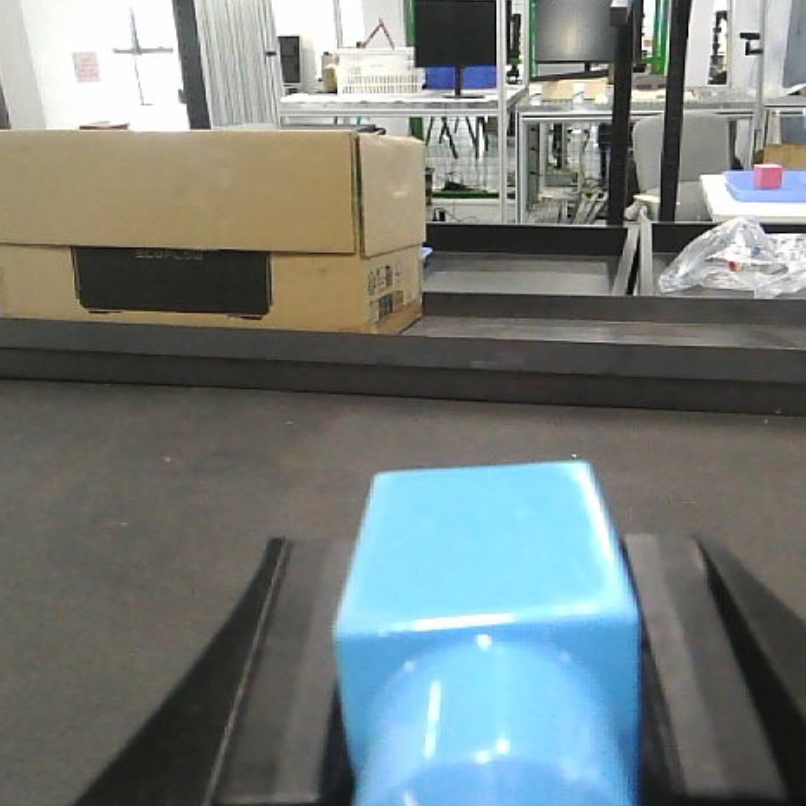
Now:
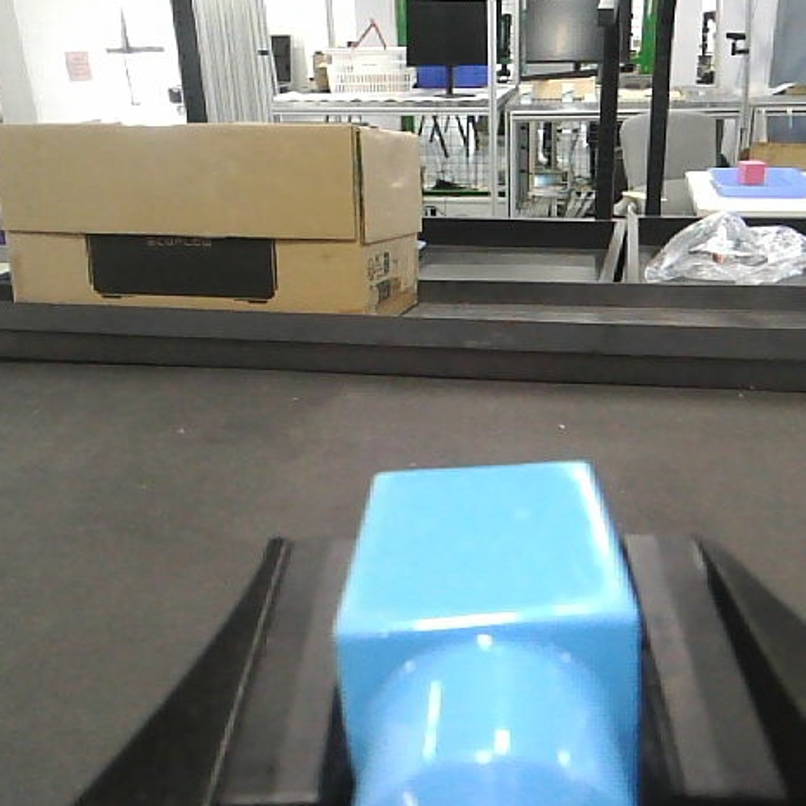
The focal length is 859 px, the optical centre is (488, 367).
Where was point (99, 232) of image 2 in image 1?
[85, 244]
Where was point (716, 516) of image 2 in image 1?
[743, 560]
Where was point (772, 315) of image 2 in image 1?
[796, 332]
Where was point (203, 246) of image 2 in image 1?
[194, 259]
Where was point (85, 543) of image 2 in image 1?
[58, 588]
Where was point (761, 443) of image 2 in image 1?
[789, 475]
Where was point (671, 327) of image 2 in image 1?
[691, 348]
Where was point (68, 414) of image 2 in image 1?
[50, 438]
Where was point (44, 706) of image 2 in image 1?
[1, 783]
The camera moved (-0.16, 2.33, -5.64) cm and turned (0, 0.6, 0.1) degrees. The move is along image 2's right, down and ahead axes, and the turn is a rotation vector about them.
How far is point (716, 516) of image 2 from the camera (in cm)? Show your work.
In image 1: (743, 560)
Lens distortion: small
Without the rotation = (743, 560) rotated by (0, -0.6, -0.1) degrees = (734, 559)
Disparity in y = 559 − 516 = 43 px
Pixels from centre = 559 − 367 = 192 px
Depth = (focal length × move down − pixels from centre × move ahead) ÷ disparity = (859 × 2.33 − 192 × (-5.64)) ÷ 43 = (2001.47 − (-1082.88)) ÷ 43 = 3084.35 ÷ 43 = 71.7 cm
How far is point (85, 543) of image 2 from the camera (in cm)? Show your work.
In image 1: (58, 588)
Lens distortion: small
Without the rotation = (58, 588) rotated by (0, -0.6, -0.1) degrees = (47, 590)
Disparity in y = 590 − 543 = 47 px
Pixels from centre = 590 − 367 = 223 px
Depth = (focal length × move down − pixels from centre × move ahead) ÷ disparity = (859 × 2.33 − 223 × (-5.64)) ÷ 47 = (2001.47 − (-1257.72)) ÷ 47 = 3259.19 ÷ 47 = 69.3 cm
